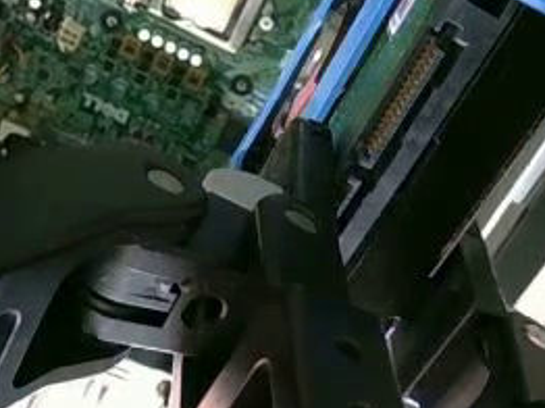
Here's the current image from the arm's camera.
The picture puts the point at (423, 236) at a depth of 135 mm.
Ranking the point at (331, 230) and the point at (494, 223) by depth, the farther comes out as the point at (494, 223).
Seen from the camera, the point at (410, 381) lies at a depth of 133 mm.
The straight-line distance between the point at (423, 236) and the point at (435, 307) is 12 mm.
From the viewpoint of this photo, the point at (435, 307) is 135 mm away.
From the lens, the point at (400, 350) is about 138 mm away.
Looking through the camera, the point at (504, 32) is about 122 mm away.
